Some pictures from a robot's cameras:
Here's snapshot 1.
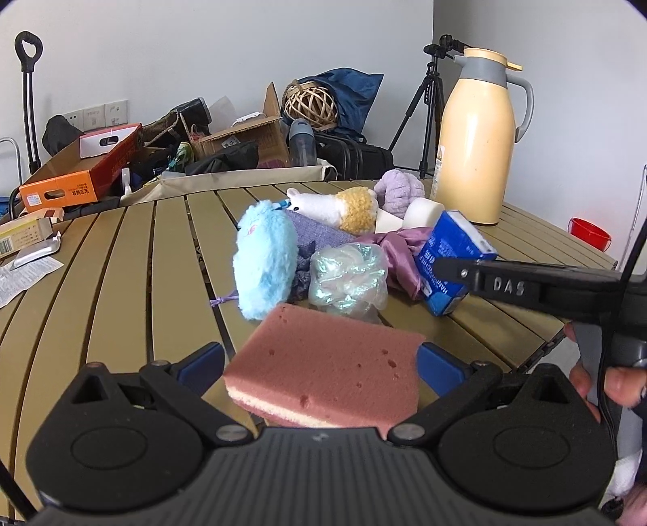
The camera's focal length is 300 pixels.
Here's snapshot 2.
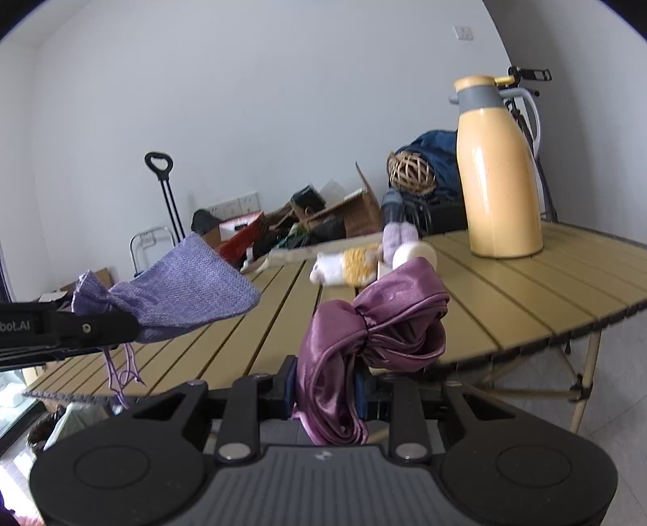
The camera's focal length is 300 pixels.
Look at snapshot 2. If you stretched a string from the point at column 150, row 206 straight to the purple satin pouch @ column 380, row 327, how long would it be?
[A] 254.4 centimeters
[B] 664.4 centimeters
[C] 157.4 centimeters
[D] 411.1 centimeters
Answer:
C
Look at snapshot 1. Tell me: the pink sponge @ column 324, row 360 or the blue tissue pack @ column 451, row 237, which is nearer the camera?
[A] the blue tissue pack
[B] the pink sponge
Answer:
B
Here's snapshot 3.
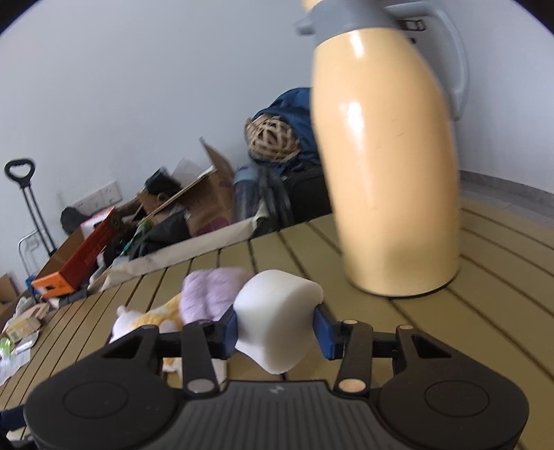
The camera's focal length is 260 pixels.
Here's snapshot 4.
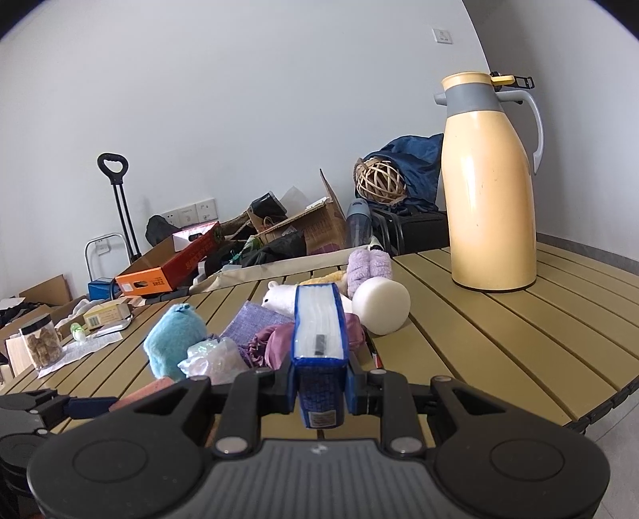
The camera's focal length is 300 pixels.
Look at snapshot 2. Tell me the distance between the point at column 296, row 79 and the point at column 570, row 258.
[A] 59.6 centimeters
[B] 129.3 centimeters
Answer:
B
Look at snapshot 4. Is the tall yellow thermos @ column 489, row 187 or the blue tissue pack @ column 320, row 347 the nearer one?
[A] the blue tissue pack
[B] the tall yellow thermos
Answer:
A
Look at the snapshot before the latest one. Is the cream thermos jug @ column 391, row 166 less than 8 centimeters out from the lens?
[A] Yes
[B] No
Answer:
B
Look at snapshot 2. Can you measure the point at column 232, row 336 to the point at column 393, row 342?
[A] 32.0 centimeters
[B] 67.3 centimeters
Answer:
A
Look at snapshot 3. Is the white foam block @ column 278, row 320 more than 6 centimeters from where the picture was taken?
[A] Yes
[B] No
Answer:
A
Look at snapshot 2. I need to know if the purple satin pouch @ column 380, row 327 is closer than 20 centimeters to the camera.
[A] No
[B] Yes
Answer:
B
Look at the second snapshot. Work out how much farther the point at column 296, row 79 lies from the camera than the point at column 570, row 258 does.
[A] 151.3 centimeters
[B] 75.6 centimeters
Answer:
B
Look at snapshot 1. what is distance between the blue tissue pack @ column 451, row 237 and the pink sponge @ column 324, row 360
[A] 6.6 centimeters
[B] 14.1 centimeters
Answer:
B
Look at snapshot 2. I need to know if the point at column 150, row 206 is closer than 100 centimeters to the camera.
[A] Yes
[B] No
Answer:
B
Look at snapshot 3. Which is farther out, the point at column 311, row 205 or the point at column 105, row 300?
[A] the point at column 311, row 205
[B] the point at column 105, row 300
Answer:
A
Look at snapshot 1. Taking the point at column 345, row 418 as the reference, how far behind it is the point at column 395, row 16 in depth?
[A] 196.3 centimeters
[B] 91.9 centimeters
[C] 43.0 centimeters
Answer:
B
